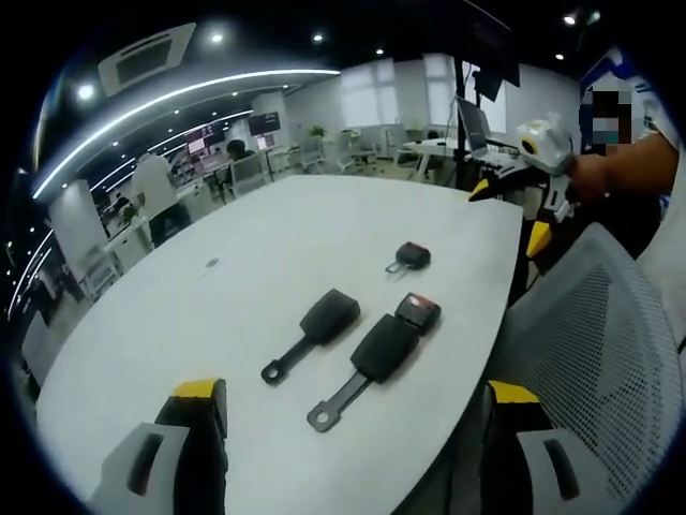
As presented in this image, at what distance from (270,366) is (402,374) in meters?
0.153

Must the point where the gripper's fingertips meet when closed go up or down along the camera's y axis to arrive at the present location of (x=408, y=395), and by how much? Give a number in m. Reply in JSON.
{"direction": "down", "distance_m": 0.070}

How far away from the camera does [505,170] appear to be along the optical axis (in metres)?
0.272

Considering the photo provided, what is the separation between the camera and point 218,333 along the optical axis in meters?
0.289

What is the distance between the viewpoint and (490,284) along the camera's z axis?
312 millimetres

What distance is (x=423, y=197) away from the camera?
0.611 m

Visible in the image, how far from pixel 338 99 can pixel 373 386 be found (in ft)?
19.042

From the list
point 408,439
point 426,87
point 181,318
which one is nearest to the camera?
point 408,439

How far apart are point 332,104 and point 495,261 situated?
5.716 metres

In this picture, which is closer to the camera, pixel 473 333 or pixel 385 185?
pixel 473 333

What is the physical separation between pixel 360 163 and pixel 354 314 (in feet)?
13.463

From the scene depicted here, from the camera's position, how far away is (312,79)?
4.104m

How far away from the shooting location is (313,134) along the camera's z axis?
13.769ft

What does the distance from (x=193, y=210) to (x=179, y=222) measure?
0.284 metres

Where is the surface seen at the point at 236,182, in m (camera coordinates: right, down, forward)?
(-1.005, -0.774, 1.677)

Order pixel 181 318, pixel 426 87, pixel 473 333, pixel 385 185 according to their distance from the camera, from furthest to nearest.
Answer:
1. pixel 426 87
2. pixel 385 185
3. pixel 181 318
4. pixel 473 333

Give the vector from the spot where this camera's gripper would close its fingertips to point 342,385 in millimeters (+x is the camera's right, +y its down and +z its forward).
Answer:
(-14, 64, 109)

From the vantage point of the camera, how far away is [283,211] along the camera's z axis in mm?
647

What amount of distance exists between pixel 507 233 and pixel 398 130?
425.2cm

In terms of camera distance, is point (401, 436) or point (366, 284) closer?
point (401, 436)

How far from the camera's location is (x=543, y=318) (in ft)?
0.652

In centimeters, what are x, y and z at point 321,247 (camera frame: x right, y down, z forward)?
(-6.2, -5.0, 44.9)

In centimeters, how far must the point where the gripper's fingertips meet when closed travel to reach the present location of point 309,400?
13.3

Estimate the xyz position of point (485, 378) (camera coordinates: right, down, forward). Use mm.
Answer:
(164, 131, 223)

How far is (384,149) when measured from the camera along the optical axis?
3.865 metres

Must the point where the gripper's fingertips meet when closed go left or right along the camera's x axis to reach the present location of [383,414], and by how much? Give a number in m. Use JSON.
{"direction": "right", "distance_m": 0.027}
